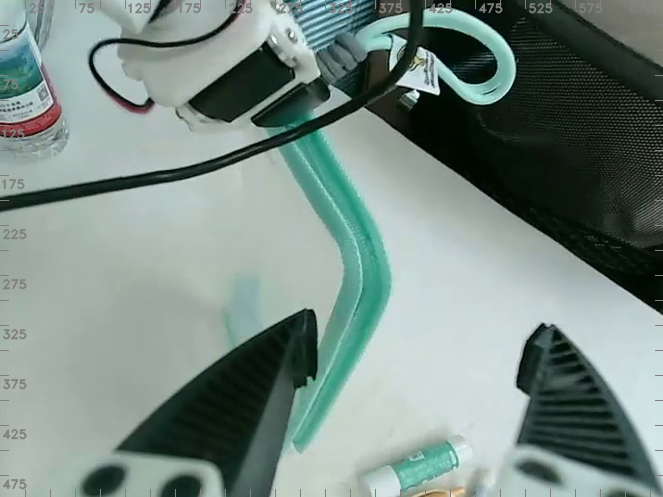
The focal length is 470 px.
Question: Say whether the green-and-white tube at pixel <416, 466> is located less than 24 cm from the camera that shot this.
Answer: Nope.

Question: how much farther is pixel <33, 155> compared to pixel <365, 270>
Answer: Around 23.4 cm.

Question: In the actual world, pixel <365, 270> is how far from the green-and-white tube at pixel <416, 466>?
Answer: Around 20.2 cm.

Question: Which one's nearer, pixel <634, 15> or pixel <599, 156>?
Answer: Pixel <634, 15>.

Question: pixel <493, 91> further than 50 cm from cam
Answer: Nope.

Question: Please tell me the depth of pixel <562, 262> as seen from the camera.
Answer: Around 48.3 cm.

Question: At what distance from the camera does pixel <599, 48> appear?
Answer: Around 49.8 cm.

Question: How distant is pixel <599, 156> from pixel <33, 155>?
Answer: Around 61.2 cm.

